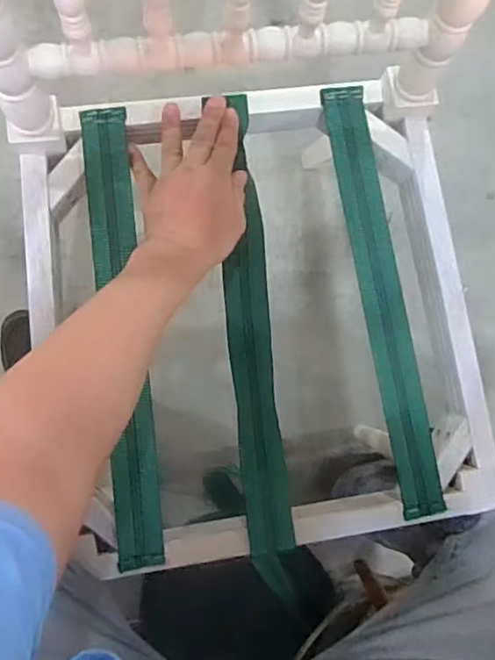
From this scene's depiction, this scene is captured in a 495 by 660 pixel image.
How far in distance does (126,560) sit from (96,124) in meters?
0.431

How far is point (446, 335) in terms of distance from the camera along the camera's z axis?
629mm

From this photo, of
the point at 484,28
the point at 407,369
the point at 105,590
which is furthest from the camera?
the point at 484,28

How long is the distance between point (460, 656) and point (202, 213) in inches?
17.96

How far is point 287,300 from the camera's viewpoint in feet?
3.500

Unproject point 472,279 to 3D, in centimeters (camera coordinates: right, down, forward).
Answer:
(43.2, -9.7, 113.9)

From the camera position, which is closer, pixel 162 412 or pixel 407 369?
pixel 407 369

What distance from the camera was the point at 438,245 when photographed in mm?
631

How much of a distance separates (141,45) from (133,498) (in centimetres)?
40.9

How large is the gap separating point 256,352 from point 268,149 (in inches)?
21.78

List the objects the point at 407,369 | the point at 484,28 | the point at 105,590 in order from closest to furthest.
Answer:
the point at 105,590 → the point at 407,369 → the point at 484,28

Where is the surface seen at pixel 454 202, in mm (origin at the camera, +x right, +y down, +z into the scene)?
(394, -243, 1133)

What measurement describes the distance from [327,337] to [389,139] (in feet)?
1.547

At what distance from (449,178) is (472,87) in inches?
6.29

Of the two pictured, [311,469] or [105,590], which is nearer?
[105,590]

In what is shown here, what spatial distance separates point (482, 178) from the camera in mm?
1102

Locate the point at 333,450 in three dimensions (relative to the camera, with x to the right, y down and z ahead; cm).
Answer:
(15.1, 21.3, 104.4)

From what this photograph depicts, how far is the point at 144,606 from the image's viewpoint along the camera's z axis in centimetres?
94.1

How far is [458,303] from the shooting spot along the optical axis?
0.626 metres

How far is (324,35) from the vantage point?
1.694ft

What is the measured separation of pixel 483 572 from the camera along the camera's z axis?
566 mm

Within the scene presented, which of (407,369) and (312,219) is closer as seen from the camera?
(407,369)

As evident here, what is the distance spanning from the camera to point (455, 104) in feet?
3.570
